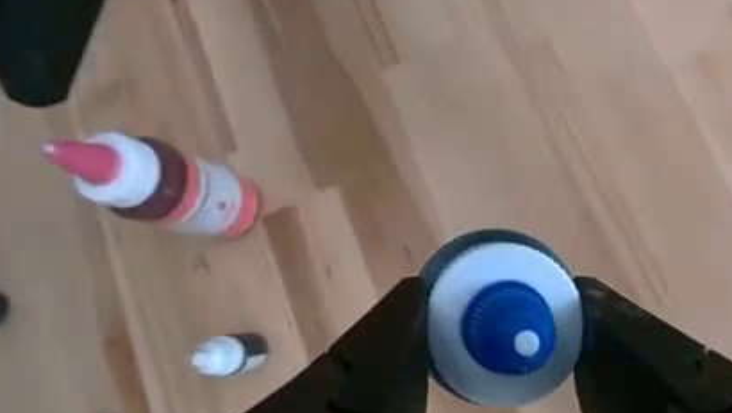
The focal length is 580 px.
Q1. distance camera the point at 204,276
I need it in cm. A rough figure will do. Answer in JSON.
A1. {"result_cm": 33}

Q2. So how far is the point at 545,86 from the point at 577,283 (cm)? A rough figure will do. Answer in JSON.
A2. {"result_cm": 21}

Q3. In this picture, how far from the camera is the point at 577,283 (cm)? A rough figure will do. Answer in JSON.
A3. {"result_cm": 10}

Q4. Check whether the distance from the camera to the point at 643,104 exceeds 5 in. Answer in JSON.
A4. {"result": true}

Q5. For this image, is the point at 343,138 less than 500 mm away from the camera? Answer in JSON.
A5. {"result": true}

